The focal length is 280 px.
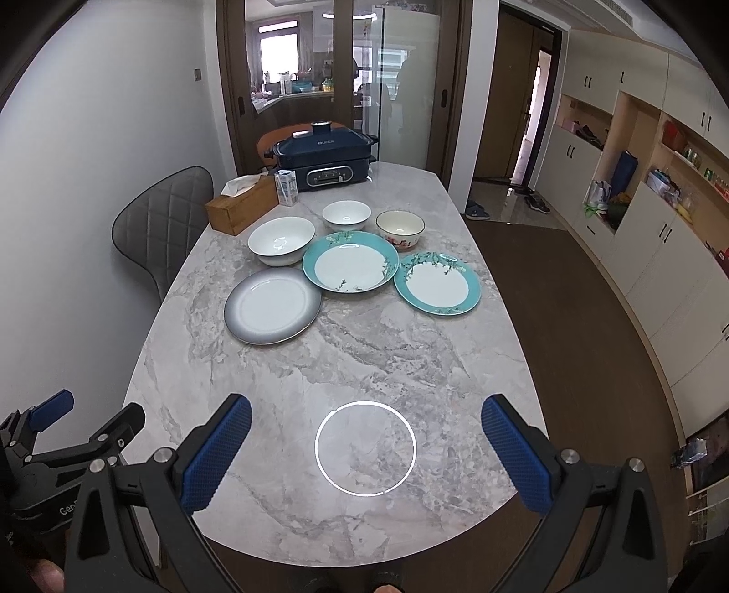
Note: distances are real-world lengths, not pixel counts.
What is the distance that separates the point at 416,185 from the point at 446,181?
1.16 metres

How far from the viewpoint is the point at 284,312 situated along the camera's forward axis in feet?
1.74

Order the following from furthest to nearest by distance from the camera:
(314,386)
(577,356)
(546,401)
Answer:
(577,356) → (546,401) → (314,386)

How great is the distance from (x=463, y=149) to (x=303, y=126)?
1133 mm

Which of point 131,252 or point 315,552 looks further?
point 131,252

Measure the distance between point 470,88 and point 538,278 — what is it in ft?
4.62

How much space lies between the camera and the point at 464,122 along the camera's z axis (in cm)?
146.2

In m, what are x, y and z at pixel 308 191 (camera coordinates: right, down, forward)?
(-0.193, -0.416, 0.867)

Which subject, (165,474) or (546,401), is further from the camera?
(546,401)

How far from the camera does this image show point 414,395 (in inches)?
16.74

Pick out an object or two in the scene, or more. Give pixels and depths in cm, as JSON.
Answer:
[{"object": "small carton", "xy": [286, 187], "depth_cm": 75.4}, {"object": "dark blue electric cooker", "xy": [325, 154], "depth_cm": 76.3}, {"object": "wooden tissue box", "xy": [241, 210], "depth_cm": 68.6}, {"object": "flat teal plate", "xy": [437, 284], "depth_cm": 58.4}, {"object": "large white bowl", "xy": [281, 240], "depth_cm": 67.3}, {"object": "deep teal plate", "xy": [350, 261], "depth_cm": 62.9}]

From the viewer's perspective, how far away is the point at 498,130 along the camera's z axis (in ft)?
7.00

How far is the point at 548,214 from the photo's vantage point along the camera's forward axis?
237.8 cm

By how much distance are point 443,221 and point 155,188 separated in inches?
40.15

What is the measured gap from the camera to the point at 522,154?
2.48 metres

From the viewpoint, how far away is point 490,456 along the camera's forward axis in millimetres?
353

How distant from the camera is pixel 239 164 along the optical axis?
5.377 feet

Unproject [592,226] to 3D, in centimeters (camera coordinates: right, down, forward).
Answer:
(204.5, -79.8, 180.9)
